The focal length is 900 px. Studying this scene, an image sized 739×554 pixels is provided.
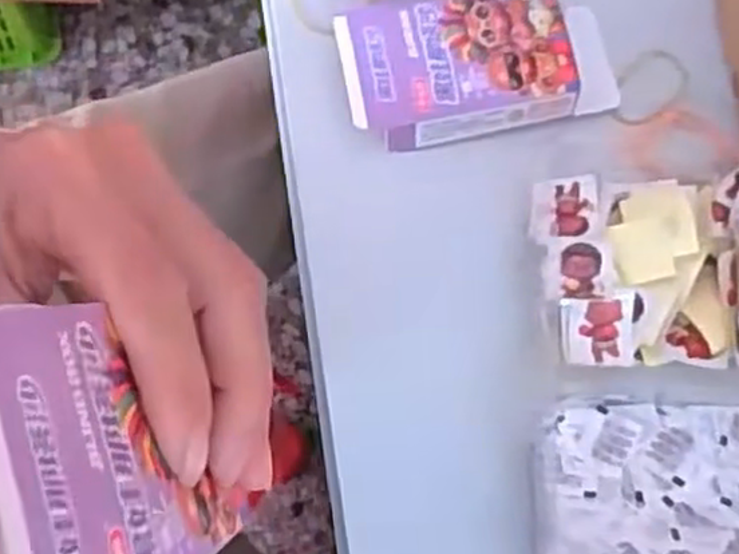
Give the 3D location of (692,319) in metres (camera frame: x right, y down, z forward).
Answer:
(0.162, 0.023, 0.486)

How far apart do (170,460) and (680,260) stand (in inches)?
13.39

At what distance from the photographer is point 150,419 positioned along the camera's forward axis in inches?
7.83

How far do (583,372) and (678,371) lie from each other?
1.90 inches

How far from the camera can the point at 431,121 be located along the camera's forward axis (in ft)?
1.620

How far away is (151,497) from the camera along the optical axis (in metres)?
0.188

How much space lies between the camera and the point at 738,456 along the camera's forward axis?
0.471m

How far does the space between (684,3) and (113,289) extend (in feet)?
1.469

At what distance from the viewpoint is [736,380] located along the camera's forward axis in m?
0.490

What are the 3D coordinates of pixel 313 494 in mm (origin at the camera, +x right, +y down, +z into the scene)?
(-72, 274, 1120)

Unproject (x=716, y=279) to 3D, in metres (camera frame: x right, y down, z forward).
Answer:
(0.174, 0.003, 0.489)

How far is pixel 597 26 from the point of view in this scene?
533 mm

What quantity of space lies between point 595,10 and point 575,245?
0.487 feet

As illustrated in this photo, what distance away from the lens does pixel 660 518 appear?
1.461 ft

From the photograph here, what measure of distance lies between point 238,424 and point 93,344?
50 mm

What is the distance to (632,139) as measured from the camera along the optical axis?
1.704 ft

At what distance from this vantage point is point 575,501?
0.449m
